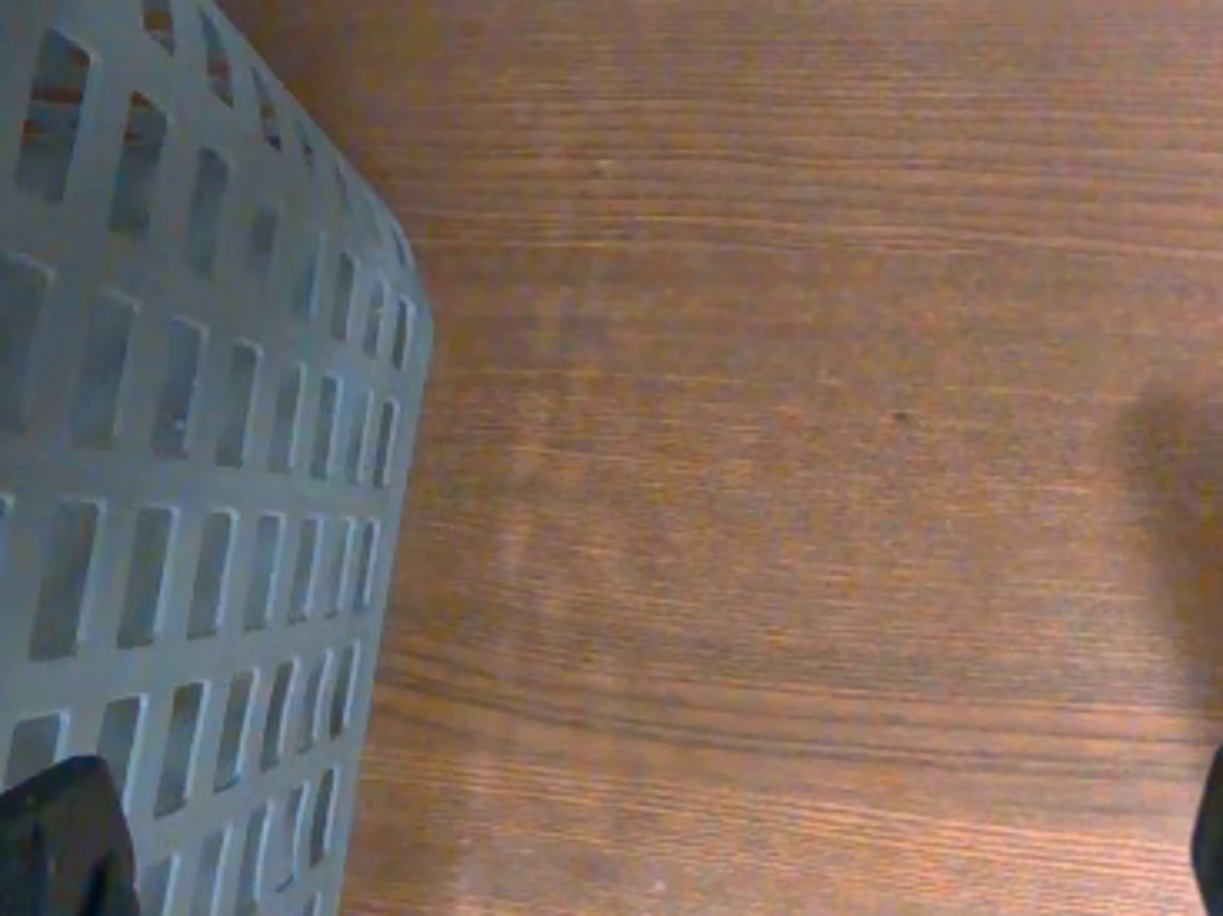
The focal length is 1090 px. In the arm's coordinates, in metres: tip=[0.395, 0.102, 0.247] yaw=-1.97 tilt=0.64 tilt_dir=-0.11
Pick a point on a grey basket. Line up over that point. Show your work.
Grey basket: pixel (18, 431)
Where the gripper would land: (832, 660)
Gap right in the image ≈ -0.114 m
Gap up in the image ≈ 0.044 m
Image right, in the arm's axes = (cos(yaw), sin(yaw)) = (cos(-1.97), sin(-1.97)) = (-0.389, -0.921)
Image up, in the arm's axes = (-sin(yaw), cos(yaw)) = (0.921, -0.389)
Move = gap right × image right + gap up × image up = -0.114 × (-0.389, -0.921) + 0.044 × (0.921, -0.389) = (0.085, 0.088) m
Target = tip + move = (0.395, 0.102) + (0.085, 0.088) = (0.480, 0.190) m
Length of the move = √(0.085² + 0.088²) = 0.122 m
Lined up to begin with (within 0.02 m)? 0.122 ≥ 0.02, so no
